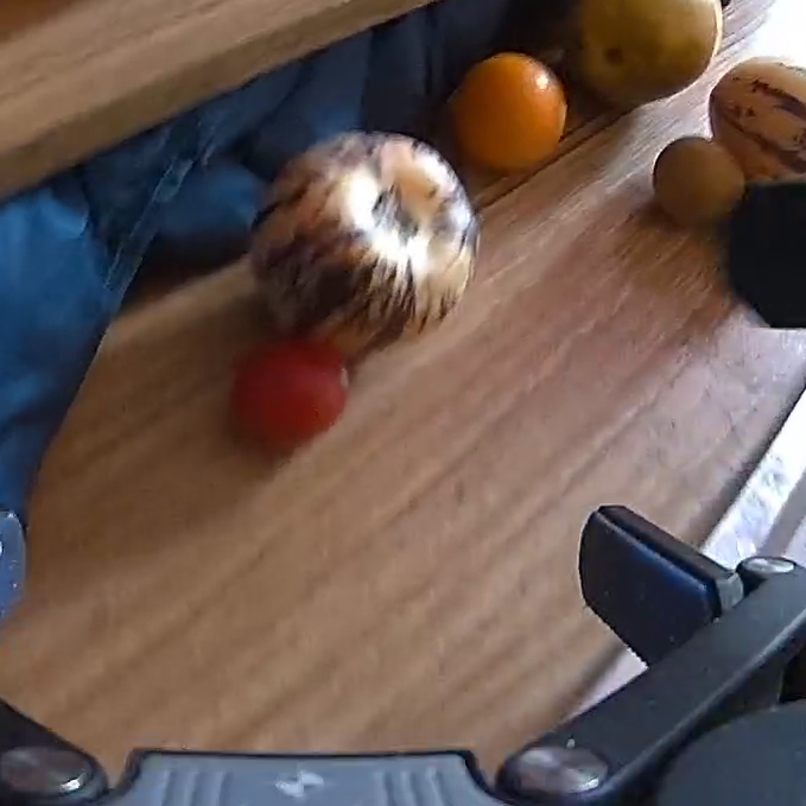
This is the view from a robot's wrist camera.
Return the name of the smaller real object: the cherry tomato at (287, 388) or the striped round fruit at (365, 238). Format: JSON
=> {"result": "cherry tomato"}
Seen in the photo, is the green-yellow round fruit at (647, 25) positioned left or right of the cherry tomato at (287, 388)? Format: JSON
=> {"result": "right"}
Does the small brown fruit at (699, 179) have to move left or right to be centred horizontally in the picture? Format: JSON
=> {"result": "left"}
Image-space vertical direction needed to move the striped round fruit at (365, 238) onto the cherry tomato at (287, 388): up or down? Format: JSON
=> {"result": "down"}
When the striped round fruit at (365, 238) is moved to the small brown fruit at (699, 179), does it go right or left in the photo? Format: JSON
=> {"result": "right"}
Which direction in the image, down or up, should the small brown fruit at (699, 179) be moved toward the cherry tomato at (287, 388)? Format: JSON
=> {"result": "down"}
